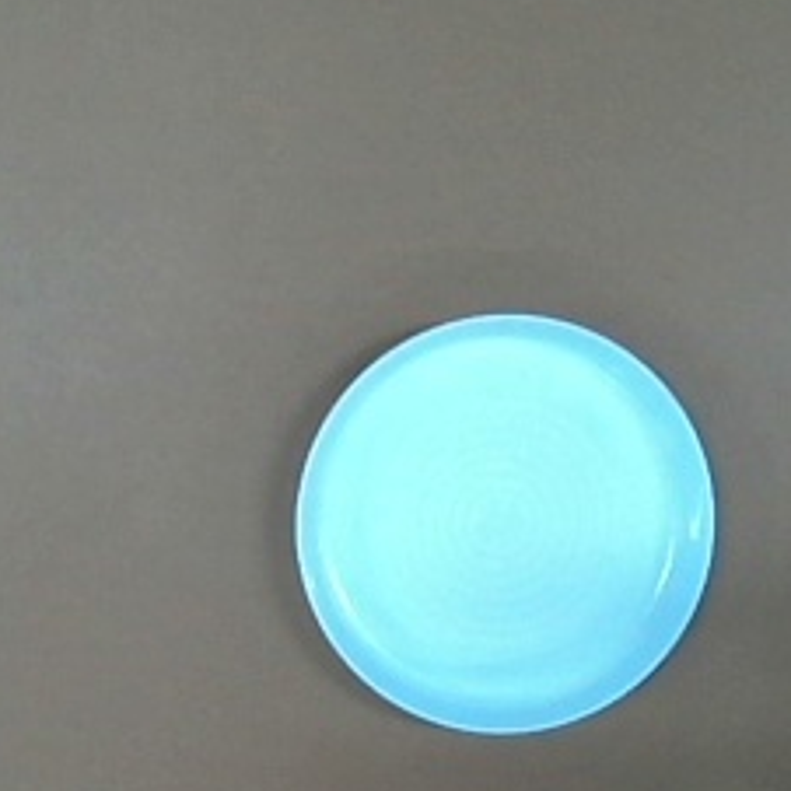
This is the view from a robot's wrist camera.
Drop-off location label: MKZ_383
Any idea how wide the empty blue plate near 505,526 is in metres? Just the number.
0.188
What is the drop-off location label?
MKZ_383
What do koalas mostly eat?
Koalas mostly eat eucalyptus leaves.
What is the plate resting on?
The plate is resting on a plain grey-brown surface.
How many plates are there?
One plate
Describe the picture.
A round, light blue plate with nothing on it sits toward the lower right of a plain grey-brown surface.
